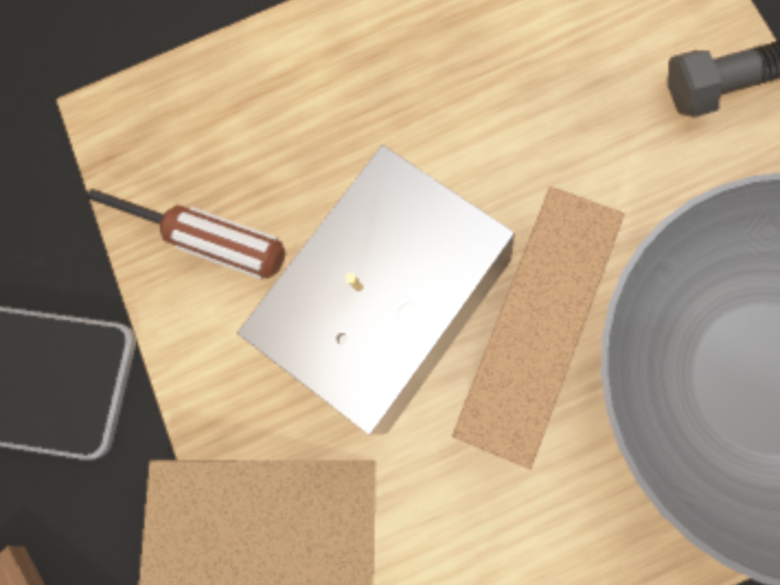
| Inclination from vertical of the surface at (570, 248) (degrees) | 90 |
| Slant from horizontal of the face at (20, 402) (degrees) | 0 |
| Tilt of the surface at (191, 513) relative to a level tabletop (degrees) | 9 |
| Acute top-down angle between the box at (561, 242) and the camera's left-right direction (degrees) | 67 |
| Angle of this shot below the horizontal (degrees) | 77 |
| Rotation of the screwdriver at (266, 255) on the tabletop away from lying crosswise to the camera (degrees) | 21 |
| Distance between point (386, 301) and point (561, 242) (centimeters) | 8.3 |
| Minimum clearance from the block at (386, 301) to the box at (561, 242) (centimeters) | 0.6 |
